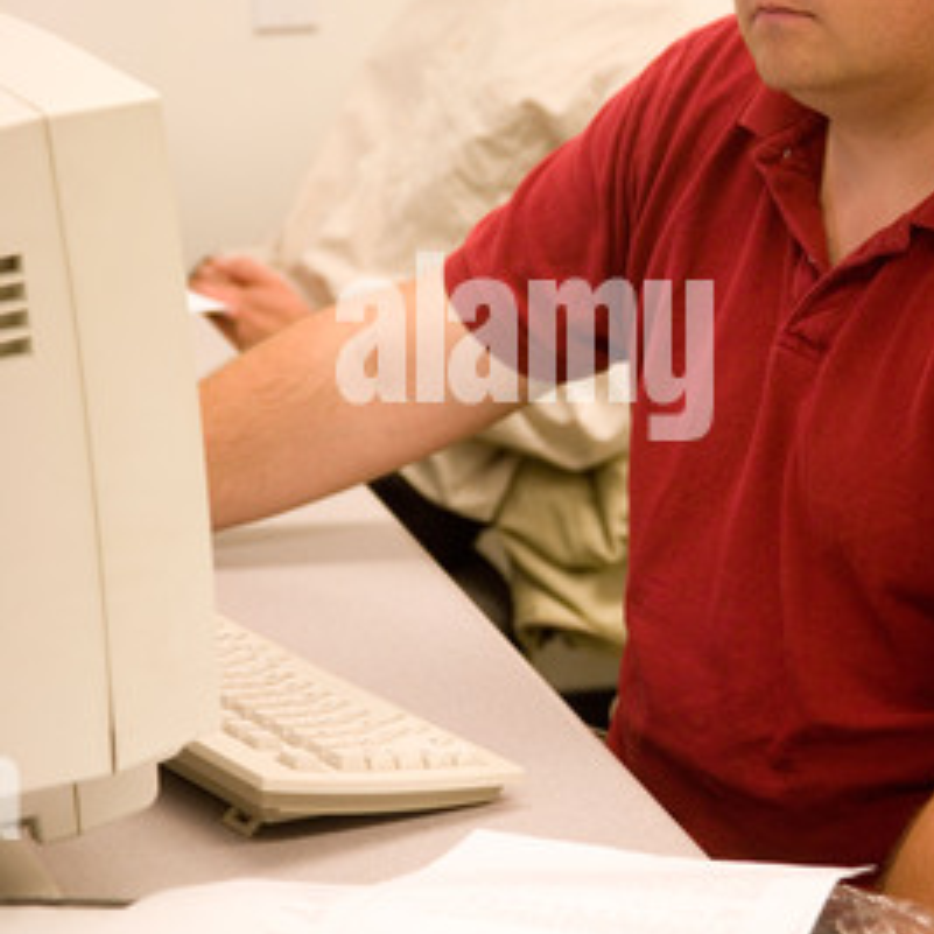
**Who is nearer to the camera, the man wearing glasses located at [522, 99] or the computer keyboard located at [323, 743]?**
the computer keyboard

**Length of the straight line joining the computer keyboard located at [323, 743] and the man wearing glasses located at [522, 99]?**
~114.8 centimeters

